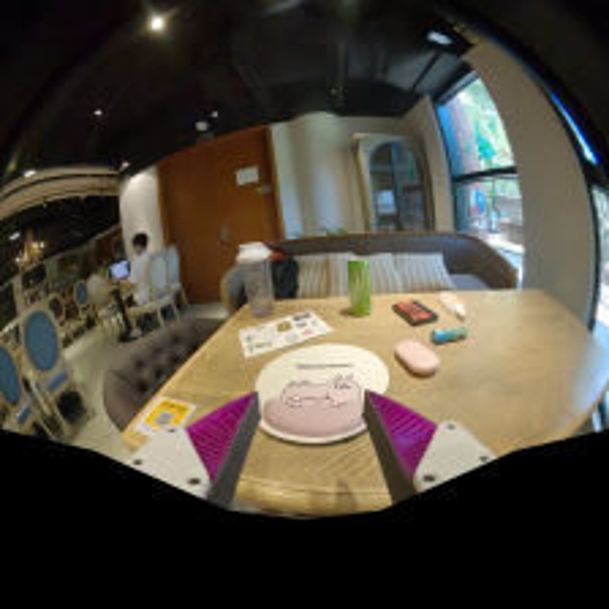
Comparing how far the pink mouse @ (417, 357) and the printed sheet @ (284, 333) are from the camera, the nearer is the pink mouse.
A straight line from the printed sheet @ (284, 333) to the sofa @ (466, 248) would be 146.4 cm long.
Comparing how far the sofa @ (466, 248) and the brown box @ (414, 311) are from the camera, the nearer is the brown box.
